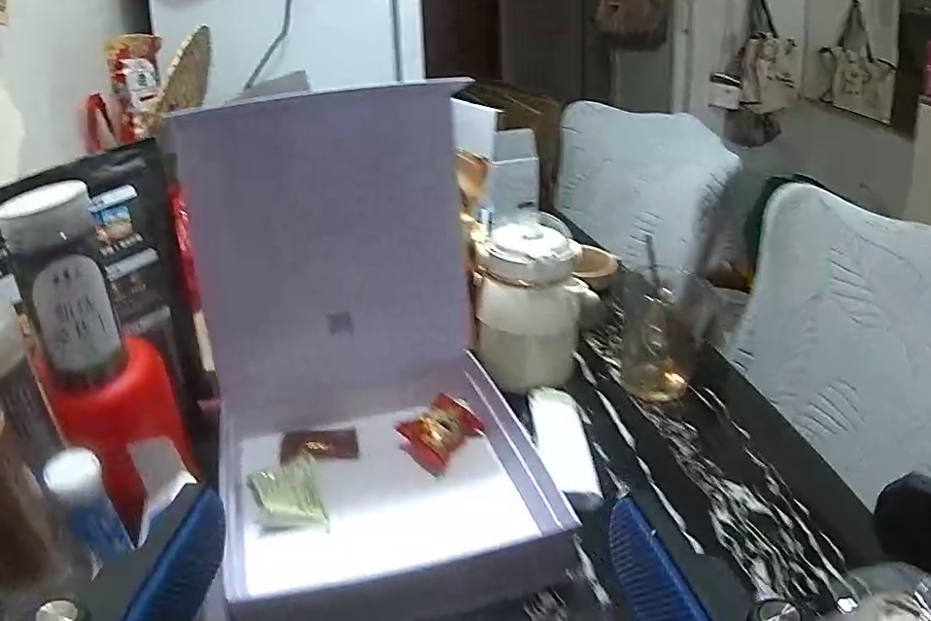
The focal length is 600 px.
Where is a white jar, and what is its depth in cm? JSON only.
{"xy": [524, 300], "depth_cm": 50.2}
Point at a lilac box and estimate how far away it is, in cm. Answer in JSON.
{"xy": [319, 199], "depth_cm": 45.6}
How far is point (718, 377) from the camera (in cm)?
56.3
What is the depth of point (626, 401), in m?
0.540
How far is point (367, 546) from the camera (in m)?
0.407
